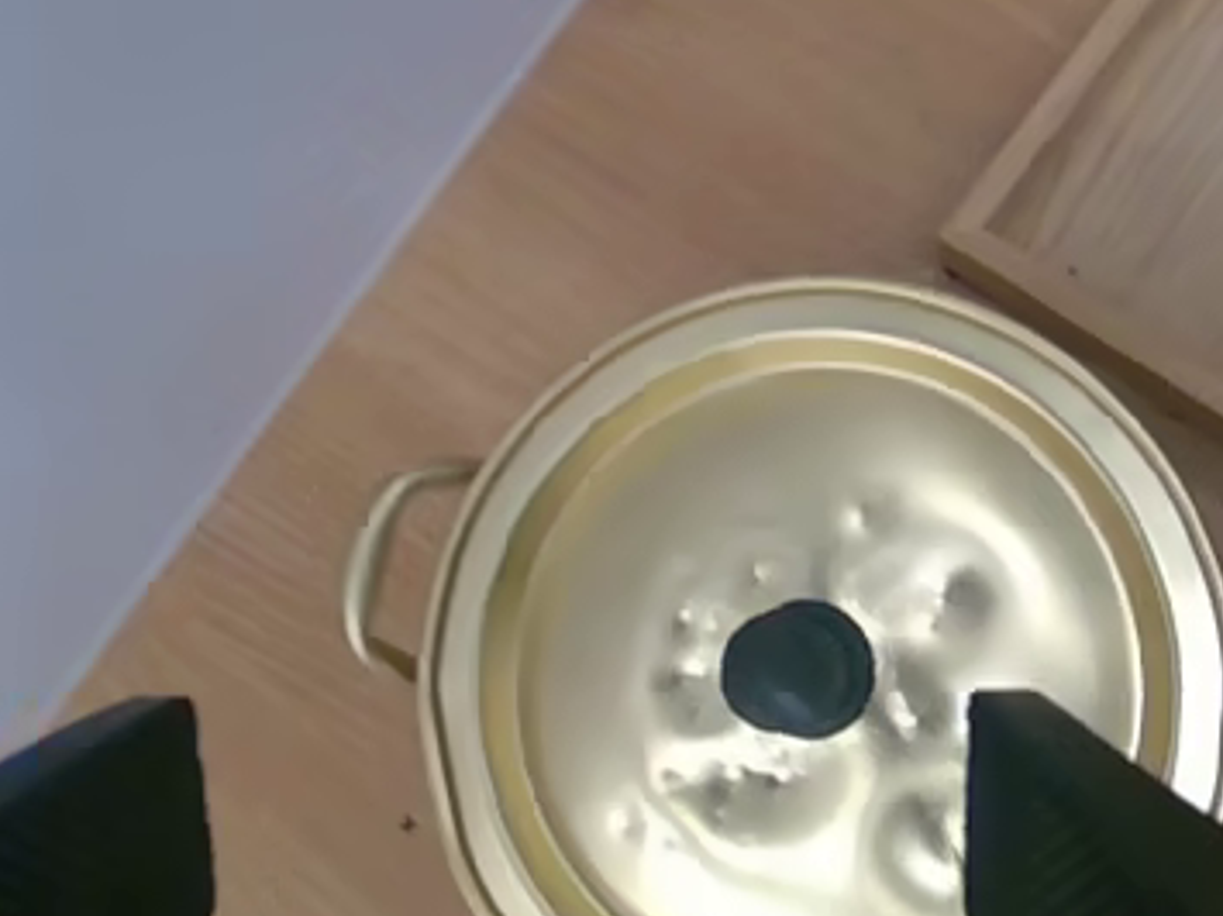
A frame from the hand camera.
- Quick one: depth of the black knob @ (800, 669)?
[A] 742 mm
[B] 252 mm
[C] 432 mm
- B
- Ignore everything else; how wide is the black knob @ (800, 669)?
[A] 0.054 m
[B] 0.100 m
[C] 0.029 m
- C
